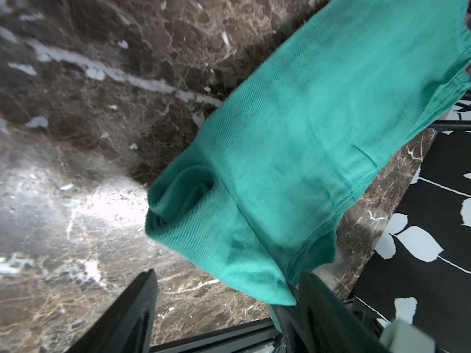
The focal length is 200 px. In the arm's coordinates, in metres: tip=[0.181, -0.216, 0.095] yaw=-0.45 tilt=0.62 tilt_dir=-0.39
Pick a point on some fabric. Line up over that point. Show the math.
Fabric: pixel (251, 199)
Where the gripper would land: (195, 232)
Error right in the image: about 0.063 m
Error up in the image: about -0.012 m, ignoring height (the point only appears above the landing spot because of the viewpoint)
Image right, in the arm's axes = (cos(yaw), sin(yaw)) = (cos(-0.45), sin(-0.45)) = (0.900, -0.435)
Image up, in the arm's axes = (-sin(yaw), cos(yaw)) = (0.435, 0.900)
Move = error right * image right + error up * image up = 0.063 * (0.900, -0.435) + (-0.012) * (0.435, 0.900) = (0.051, -0.038) m
New position = tip + move = (0.181, -0.216) + (0.051, -0.038) = (0.232, -0.254) m
Length of the move = sqrt(0.051^2 + (-0.038)^2) = 0.064 m
Lined up to begin with (within 0.02 m)? 0.064 >= 0.02, so no
